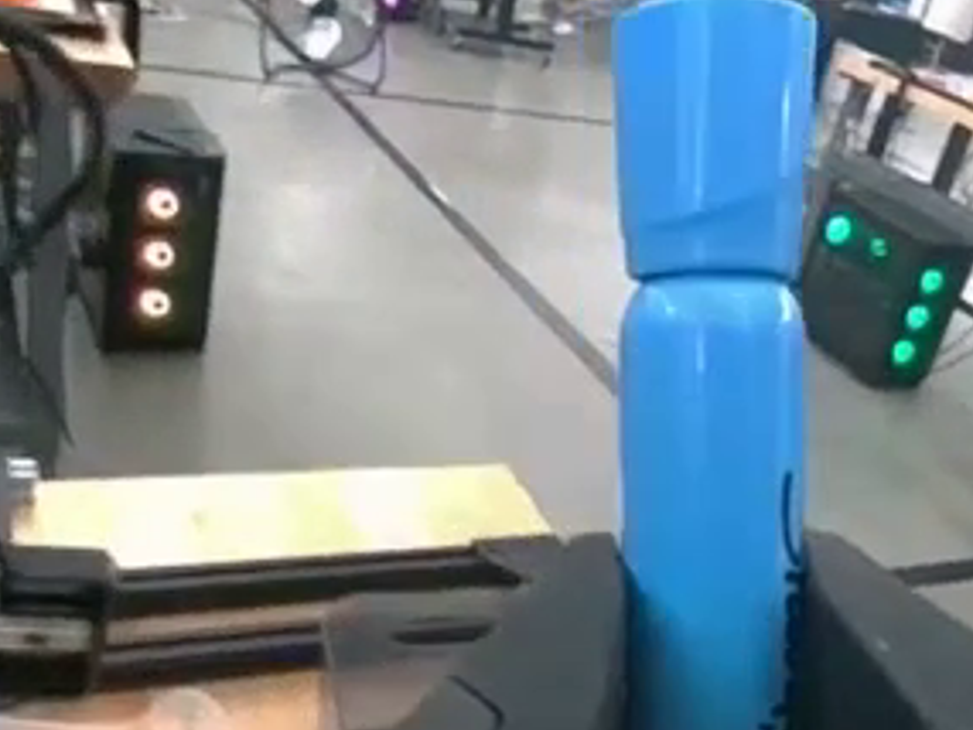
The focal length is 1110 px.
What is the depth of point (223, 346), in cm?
269.7
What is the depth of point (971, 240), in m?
3.342
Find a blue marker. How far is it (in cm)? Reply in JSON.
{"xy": [715, 42], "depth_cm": 9.3}
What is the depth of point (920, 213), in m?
3.478
